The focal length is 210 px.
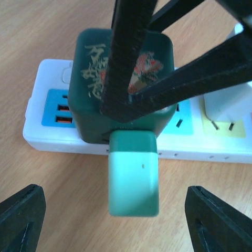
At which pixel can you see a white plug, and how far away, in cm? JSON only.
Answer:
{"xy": [242, 100], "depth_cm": 13.4}

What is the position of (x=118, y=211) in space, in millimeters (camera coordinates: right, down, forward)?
(-4, 43, 102)

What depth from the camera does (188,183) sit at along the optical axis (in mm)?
177

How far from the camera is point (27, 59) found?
213 millimetres

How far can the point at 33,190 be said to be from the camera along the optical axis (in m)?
0.082

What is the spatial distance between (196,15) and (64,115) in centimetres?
21.4

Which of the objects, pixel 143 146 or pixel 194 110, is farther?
pixel 194 110

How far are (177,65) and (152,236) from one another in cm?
16.9

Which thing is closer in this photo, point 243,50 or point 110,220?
point 243,50

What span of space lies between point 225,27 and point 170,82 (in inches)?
8.97

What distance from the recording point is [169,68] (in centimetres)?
11.1

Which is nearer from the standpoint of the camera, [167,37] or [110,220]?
[167,37]

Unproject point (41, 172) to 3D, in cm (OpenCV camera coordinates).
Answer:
(-7.1, 4.0, 16.9)

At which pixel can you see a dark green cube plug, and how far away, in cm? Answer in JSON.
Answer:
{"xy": [92, 79], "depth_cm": 10.4}

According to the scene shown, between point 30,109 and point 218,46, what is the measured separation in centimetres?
13.8

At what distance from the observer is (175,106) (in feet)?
0.343

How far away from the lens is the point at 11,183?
0.164 m

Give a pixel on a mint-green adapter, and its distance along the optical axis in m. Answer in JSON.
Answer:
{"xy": [134, 179], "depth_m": 0.106}

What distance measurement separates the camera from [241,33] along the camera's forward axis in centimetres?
7.1

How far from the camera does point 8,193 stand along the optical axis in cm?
16.1
